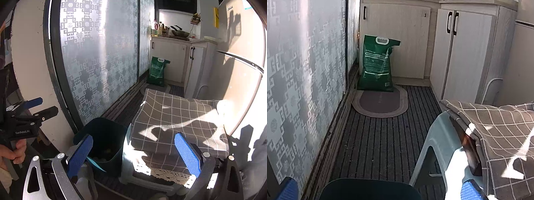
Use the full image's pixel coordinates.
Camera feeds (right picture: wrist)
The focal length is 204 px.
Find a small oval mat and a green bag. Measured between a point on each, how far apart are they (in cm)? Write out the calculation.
Small oval mat: pixel (381, 102), depth ≈ 139.0 cm
Green bag: pixel (378, 64), depth ≈ 145.9 cm
Gap in the image plane ≈ 29.2 cm
Depth gap = 145.9 − 139.0 = 6.9 cm
Straight-line distance = √(gap in the image plane² + depth gap²) = √(29.2² + 6.9²) = 30.0 cm
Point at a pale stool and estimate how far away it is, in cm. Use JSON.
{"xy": [438, 141], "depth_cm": 41.3}
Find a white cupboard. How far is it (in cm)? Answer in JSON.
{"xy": [397, 35], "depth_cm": 144.0}
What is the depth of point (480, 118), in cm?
38.3
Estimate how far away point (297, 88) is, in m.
0.500
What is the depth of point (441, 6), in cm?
128.0
